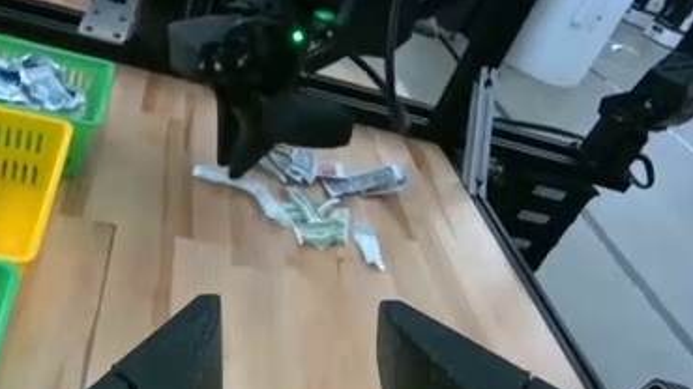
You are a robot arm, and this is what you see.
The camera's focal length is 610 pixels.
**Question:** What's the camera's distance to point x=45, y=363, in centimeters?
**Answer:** roughly 30.8 centimeters

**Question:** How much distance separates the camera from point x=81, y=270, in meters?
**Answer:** roughly 0.376 meters

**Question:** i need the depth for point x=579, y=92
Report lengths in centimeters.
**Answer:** roughly 407.6 centimeters

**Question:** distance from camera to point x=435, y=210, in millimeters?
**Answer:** roughly 631 millimeters

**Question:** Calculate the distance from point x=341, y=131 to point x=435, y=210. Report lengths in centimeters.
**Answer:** roughly 20.5 centimeters

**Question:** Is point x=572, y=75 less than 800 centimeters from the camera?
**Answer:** yes

